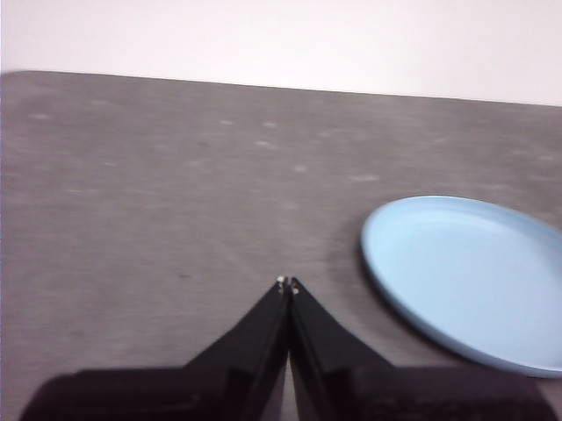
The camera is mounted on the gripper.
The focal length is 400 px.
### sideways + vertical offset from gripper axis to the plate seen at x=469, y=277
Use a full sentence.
The in-plane displacement from the gripper axis to the plate seen at x=469, y=277 amounts to 0.153 m right and 0.099 m down.

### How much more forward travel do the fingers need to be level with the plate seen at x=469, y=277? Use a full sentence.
The forward offset of the plate seen at x=469, y=277 from the gripper's fingertips along the approach axis is 0.182 m.

